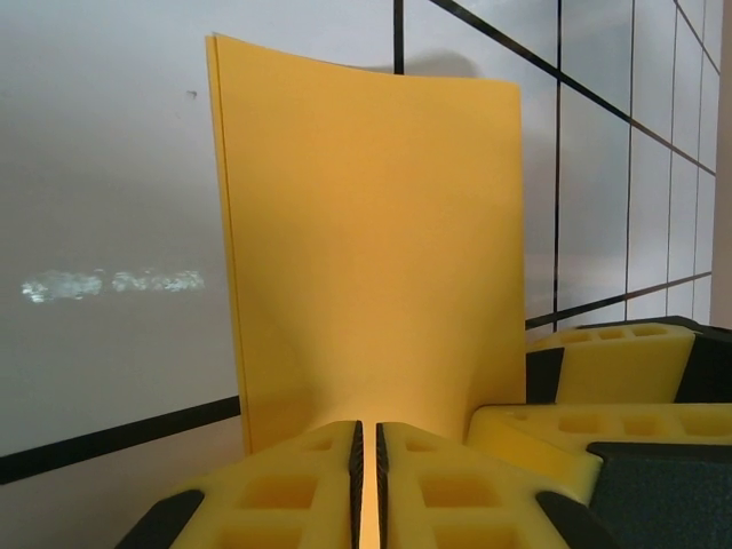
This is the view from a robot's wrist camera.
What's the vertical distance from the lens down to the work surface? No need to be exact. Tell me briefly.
The lens's height over the work surface is 79 mm.
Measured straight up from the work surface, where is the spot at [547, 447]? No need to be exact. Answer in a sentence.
Relative to the work surface, the height of the spot at [547, 447] is 38 mm.
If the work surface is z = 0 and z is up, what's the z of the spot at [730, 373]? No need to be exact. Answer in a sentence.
Relative to the work surface, the height of the spot at [730, 373] is 60 mm.
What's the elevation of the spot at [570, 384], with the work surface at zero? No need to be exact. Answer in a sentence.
Measured up from the work surface, the spot at [570, 384] is at 19 mm.
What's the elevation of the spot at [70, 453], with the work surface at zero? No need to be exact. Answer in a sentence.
Relative to the work surface, the height of the spot at [70, 453] is 0 mm.
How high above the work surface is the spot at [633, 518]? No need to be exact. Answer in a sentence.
Relative to the work surface, the height of the spot at [633, 518] is 55 mm.
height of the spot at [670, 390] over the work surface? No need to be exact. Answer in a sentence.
Measured up from the work surface, the spot at [670, 390] is at 46 mm.
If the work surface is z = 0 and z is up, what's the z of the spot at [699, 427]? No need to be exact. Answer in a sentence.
Relative to the work surface, the height of the spot at [699, 427] is 62 mm.
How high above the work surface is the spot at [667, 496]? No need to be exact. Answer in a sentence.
Measured up from the work surface, the spot at [667, 496] is at 60 mm.
